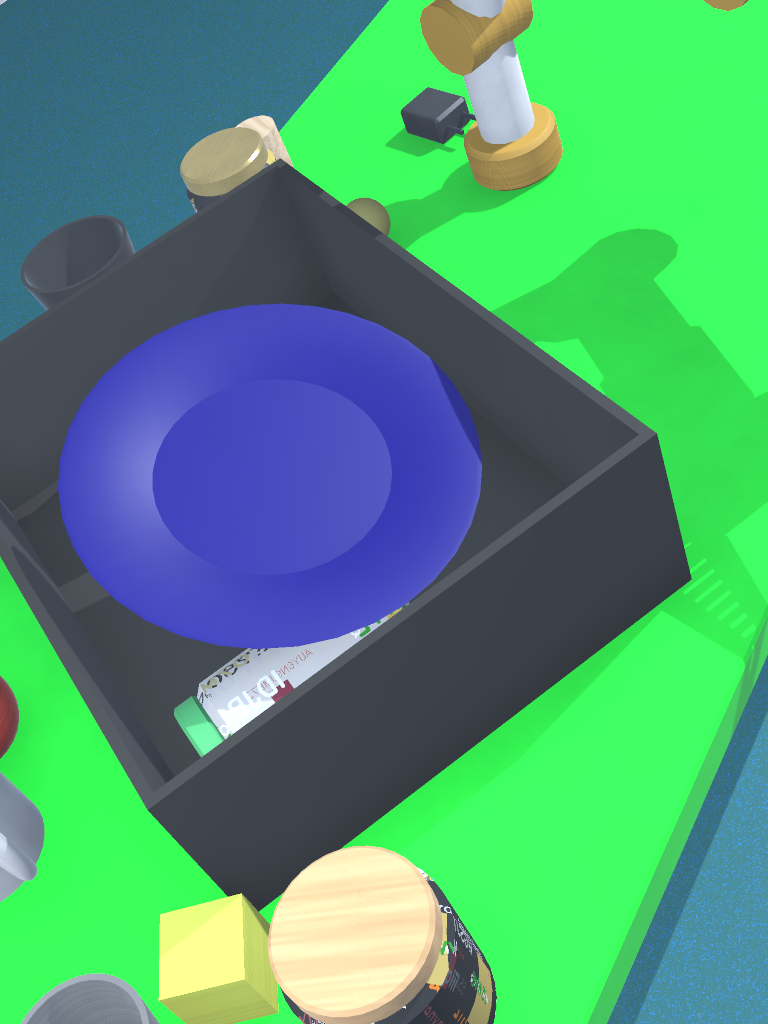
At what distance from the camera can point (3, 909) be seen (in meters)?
0.73

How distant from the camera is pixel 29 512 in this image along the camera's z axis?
3.087ft

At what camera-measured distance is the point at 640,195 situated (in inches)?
37.77

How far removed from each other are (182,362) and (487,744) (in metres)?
0.28

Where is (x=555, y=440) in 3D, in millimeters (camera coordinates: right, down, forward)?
(99, -41, 763)

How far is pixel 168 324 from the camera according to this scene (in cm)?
93.4

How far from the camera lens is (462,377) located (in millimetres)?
844

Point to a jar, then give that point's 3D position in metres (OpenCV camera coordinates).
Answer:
(376,946), at (-0.003, 0.179, 0.542)

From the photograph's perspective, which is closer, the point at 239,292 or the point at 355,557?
the point at 355,557

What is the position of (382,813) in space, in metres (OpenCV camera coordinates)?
(-0.001, 0.158, 0.693)

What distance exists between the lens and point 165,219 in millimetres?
2465

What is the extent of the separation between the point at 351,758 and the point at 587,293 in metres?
0.41

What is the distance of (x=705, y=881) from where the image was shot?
1.33 m

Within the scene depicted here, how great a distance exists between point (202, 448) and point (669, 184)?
42.6 cm

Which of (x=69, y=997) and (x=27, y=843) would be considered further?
(x=27, y=843)

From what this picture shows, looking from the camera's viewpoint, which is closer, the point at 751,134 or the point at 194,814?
the point at 194,814

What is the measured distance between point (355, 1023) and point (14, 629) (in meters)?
0.43

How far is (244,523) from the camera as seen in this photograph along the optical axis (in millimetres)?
718

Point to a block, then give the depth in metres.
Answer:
(216, 963), 0.621 metres
